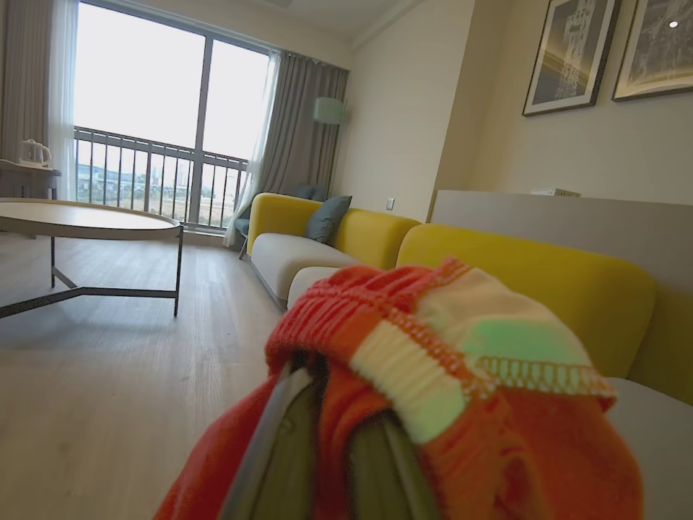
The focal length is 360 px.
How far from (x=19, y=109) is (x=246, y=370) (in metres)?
3.12

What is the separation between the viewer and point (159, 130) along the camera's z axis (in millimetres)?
3359

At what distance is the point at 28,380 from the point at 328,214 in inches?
80.23

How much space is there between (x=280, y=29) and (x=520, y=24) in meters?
2.19

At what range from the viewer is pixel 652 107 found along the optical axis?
1541mm

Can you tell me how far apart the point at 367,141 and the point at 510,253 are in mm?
2224

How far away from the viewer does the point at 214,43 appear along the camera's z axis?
338.8 cm

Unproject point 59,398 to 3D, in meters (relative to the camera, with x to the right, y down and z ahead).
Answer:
(-0.834, 0.403, 0.984)

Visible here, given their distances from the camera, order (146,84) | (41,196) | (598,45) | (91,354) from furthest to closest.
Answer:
(146,84) > (41,196) > (598,45) > (91,354)

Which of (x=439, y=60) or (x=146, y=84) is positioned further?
(x=146, y=84)

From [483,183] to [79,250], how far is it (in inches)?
113.26

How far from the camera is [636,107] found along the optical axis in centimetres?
160.1

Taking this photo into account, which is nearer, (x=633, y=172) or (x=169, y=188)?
(x=633, y=172)

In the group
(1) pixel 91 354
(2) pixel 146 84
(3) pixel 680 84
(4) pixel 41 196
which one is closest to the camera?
(1) pixel 91 354

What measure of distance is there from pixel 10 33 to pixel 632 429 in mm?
4256

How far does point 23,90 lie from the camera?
8.804 feet

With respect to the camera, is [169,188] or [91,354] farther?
[169,188]

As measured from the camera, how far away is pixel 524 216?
1.57m

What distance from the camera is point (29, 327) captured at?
4.372 feet

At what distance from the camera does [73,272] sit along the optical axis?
6.574ft

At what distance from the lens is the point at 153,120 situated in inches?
130.58

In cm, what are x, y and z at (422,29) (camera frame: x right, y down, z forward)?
(57.4, -173.1, 268.4)

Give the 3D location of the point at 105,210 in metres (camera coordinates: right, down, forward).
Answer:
(-1.130, -0.231, 1.609)
